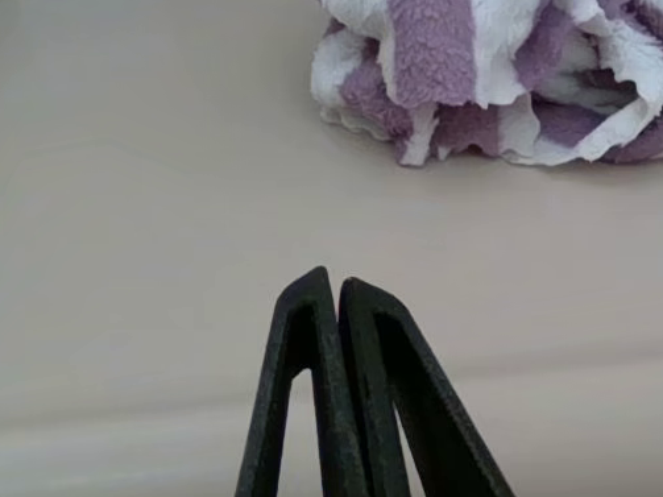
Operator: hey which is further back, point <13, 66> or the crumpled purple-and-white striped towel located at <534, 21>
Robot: Point <13, 66>
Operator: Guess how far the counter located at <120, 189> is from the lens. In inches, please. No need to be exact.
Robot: 11 in
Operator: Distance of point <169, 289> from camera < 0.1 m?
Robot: No
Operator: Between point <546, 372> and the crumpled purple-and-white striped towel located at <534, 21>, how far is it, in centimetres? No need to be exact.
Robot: 11 cm
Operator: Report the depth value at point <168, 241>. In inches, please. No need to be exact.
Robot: 10 in
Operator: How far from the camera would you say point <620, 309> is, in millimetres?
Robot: 225 mm
